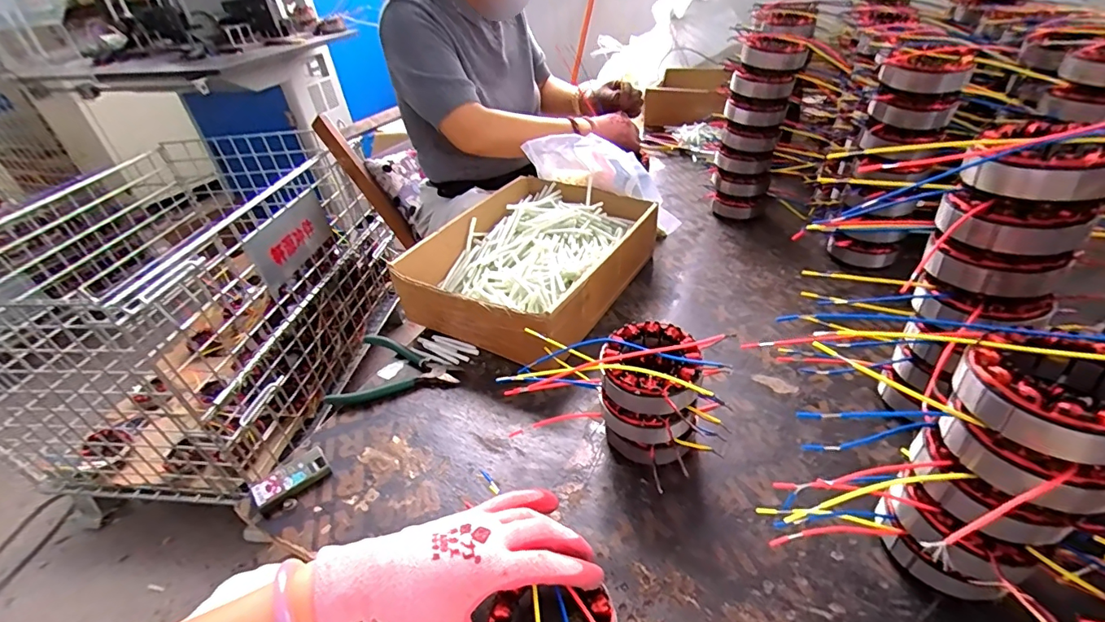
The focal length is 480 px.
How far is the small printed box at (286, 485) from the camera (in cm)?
47.1
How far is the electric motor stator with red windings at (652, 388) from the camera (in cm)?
42.5
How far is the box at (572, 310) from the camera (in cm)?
68.3
